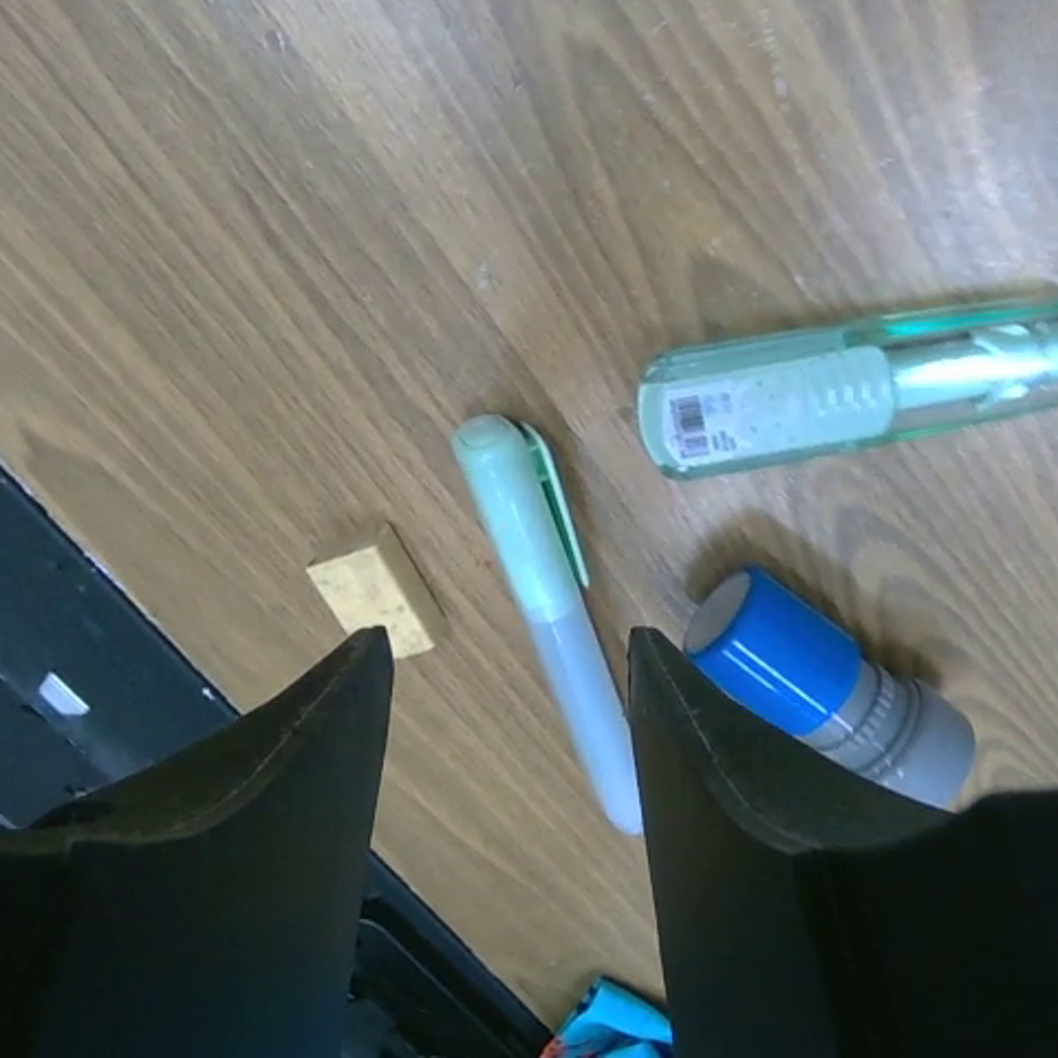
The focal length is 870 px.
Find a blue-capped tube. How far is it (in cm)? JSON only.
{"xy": [823, 691], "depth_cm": 18.7}
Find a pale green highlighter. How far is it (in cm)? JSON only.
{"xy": [547, 598], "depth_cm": 19.6}
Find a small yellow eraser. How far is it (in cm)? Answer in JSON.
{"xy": [375, 591], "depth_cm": 21.5}
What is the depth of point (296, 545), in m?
0.23
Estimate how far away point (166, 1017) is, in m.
0.07
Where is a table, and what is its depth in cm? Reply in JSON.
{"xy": [503, 706], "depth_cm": 24.4}
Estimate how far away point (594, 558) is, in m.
0.21
